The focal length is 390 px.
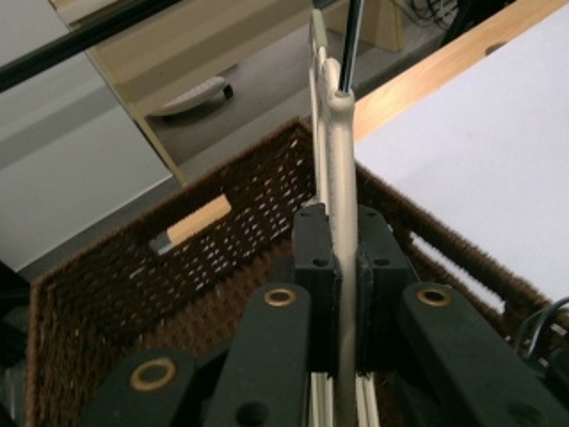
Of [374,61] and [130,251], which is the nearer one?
[130,251]

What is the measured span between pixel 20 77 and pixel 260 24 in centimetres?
83.7

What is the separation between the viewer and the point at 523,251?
1.067 feet

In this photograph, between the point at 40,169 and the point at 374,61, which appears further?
the point at 374,61

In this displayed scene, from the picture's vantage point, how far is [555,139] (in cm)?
39.5

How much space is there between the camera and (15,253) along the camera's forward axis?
1.38 meters

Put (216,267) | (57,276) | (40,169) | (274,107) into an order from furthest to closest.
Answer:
(274,107), (40,169), (216,267), (57,276)

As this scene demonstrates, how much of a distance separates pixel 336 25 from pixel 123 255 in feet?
6.58

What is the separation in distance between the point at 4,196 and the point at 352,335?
150.3 centimetres

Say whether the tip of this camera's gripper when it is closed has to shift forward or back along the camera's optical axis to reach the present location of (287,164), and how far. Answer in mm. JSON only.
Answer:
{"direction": "forward", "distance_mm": 256}

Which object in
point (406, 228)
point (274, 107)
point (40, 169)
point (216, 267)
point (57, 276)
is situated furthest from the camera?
point (274, 107)

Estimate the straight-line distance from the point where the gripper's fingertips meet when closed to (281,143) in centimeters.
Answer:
25.1

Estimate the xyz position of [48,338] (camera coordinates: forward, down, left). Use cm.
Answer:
(27.8, 8.9, 16.7)

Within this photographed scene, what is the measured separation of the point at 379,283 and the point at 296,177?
0.31 m

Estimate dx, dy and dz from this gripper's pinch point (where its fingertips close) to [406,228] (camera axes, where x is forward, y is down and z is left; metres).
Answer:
(0.155, 0.003, -0.073)

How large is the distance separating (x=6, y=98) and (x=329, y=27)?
155.8cm

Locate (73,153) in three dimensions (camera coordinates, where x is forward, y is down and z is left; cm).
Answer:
(130.2, -19.9, 70.2)

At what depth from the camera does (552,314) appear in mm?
178

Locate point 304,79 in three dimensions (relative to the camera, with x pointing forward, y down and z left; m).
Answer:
(1.835, -0.641, -0.099)

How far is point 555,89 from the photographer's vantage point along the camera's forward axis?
0.44 m

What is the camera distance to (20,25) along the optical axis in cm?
106.6

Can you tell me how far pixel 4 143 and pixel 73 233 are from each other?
0.40 metres

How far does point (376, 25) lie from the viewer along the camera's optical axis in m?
1.77

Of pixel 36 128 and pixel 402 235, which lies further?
pixel 36 128

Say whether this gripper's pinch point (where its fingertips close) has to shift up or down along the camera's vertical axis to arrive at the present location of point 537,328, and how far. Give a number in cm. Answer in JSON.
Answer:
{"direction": "down", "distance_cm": 4.8}

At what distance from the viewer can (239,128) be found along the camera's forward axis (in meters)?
1.72

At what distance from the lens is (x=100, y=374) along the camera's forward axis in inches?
12.51
